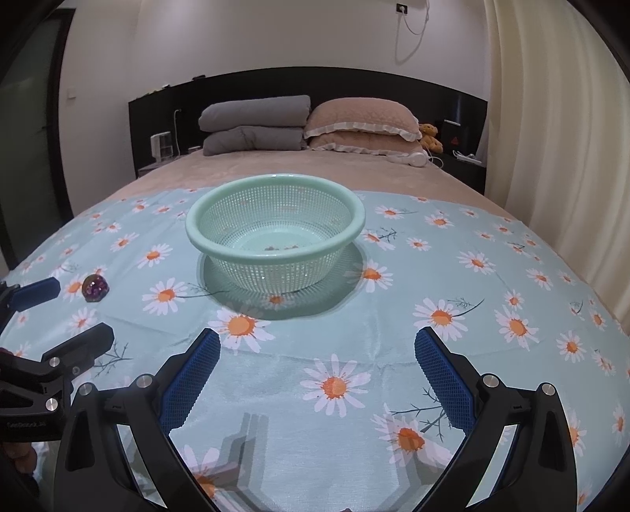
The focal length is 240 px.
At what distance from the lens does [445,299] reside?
9.77 inches

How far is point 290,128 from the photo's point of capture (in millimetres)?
1195

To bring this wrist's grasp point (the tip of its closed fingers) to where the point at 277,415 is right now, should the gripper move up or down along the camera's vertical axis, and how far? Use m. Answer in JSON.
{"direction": "down", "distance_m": 0.078}

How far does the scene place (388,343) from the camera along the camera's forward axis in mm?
206

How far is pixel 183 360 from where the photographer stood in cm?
7.6

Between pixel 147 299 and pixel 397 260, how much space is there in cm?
32.3

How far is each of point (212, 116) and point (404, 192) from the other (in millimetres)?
1153

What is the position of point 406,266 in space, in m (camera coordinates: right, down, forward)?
(0.122, 0.006, 0.304)

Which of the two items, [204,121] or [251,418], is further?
[204,121]

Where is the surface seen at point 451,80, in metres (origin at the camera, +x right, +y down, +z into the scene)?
(1.032, -1.369, 1.207)

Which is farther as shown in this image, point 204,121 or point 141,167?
point 141,167

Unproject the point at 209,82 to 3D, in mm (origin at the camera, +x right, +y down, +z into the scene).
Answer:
(-779, -1340, 1316)

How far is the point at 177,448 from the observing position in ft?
0.373

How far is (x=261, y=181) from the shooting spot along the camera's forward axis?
1.139 feet

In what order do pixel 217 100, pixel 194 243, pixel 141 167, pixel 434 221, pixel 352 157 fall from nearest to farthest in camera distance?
1. pixel 194 243
2. pixel 434 221
3. pixel 352 157
4. pixel 217 100
5. pixel 141 167

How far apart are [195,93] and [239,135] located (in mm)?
788

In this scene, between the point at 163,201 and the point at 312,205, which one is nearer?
the point at 312,205

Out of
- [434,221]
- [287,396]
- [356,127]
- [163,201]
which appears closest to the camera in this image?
[287,396]

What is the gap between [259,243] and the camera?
1.108ft

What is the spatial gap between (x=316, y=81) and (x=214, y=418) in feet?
5.862

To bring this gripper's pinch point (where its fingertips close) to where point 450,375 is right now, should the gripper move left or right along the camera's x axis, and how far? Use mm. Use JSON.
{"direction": "right", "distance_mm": 48}

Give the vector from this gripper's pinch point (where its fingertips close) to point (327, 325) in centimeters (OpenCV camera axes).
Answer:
(1.1, 2.3, 9.5)

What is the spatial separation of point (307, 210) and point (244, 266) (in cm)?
18.7

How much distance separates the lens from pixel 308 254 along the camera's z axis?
0.203 metres

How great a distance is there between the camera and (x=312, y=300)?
0.254 m

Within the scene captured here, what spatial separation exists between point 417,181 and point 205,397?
0.808 metres

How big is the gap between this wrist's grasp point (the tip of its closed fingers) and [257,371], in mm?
88
